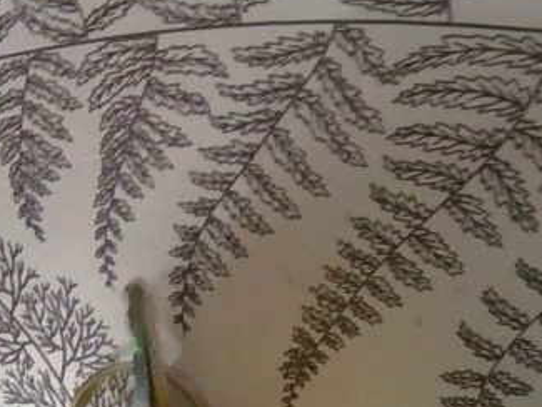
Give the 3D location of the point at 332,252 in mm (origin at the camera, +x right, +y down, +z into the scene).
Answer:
(8, 6, 86)

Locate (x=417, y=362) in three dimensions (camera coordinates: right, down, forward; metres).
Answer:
(0.018, 0.020, 0.087)

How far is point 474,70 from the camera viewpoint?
0.262 feet

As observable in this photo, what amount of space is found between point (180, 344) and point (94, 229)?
0.82 inches

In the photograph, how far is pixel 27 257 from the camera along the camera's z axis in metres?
0.09

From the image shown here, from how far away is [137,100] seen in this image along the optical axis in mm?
88

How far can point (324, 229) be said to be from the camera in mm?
86

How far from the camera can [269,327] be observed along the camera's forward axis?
89 millimetres

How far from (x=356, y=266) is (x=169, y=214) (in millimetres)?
26

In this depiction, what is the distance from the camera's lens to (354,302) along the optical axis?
0.09m

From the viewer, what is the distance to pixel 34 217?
0.09 meters

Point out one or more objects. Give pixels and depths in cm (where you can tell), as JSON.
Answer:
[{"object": "fern-print table", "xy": [386, 67], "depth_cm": 8.2}, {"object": "key", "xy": [139, 337], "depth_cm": 9.3}, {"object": "ring", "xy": [94, 401]}]

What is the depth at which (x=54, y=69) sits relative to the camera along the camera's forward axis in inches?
3.50

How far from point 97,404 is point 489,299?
0.06 m
